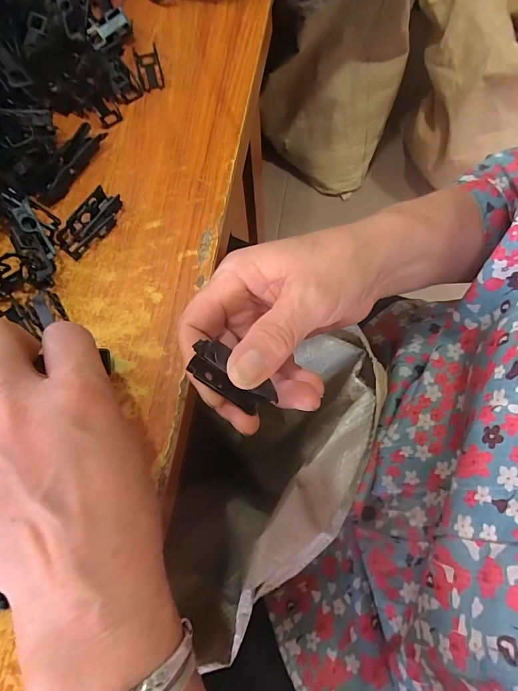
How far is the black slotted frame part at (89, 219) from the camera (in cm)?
27.4
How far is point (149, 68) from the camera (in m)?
0.312
